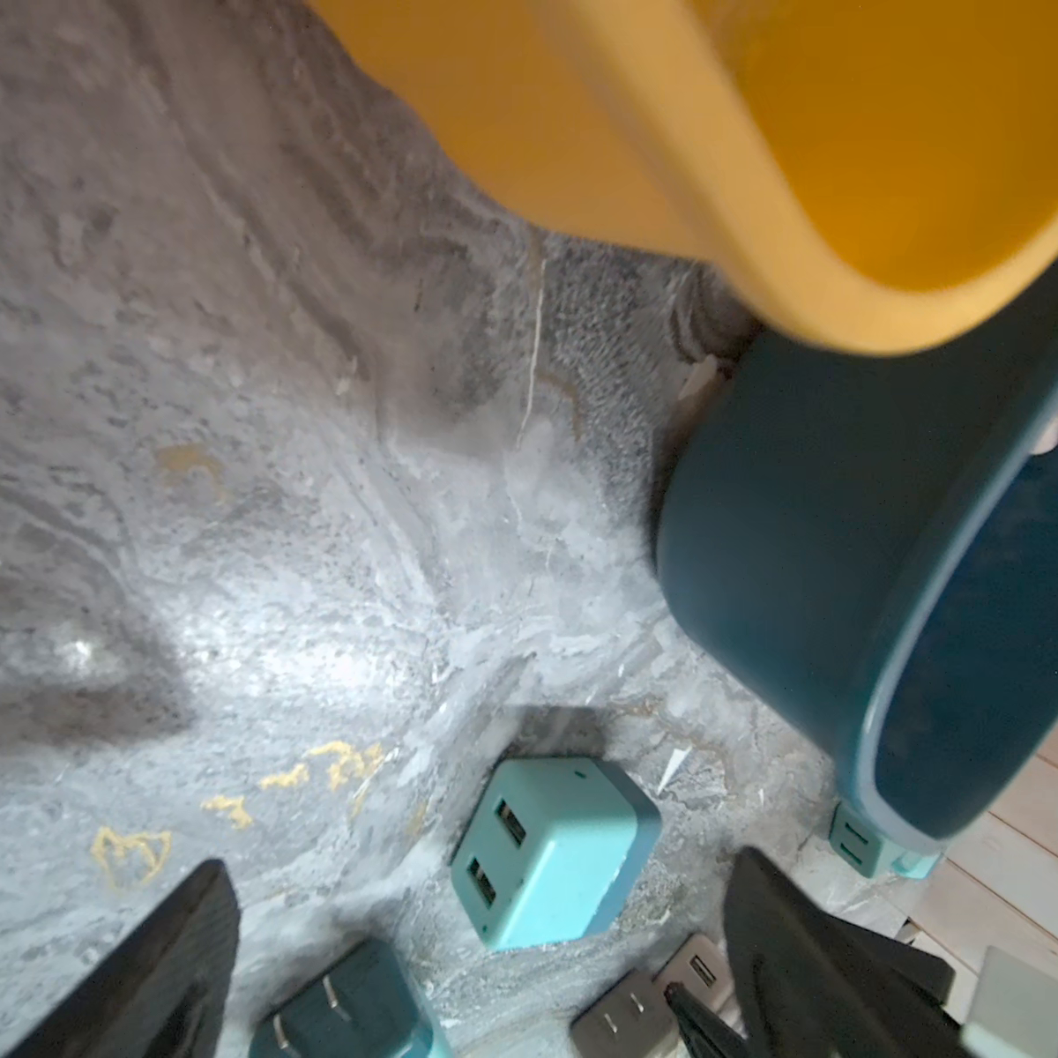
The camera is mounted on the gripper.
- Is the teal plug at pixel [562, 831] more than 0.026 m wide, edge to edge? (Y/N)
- Y
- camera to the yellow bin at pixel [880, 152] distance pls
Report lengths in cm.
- 8.5 cm
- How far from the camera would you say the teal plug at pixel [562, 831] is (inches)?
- 5.7 in
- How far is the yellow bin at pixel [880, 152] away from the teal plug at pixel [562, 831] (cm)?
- 13.8 cm
